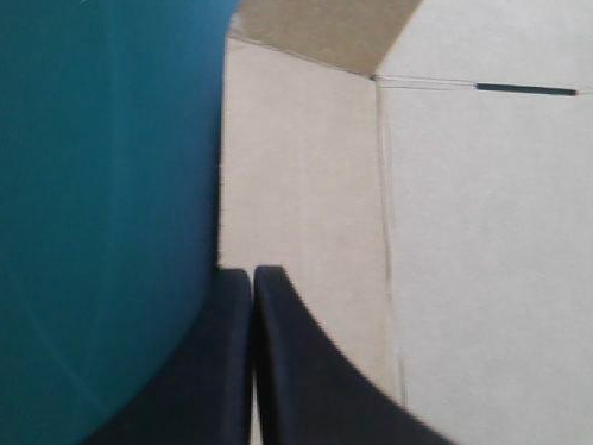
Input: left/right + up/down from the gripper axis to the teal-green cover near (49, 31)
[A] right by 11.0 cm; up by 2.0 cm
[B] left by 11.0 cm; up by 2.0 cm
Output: B
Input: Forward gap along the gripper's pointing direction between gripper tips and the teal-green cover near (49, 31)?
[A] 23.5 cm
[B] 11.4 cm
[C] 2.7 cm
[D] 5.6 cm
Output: A
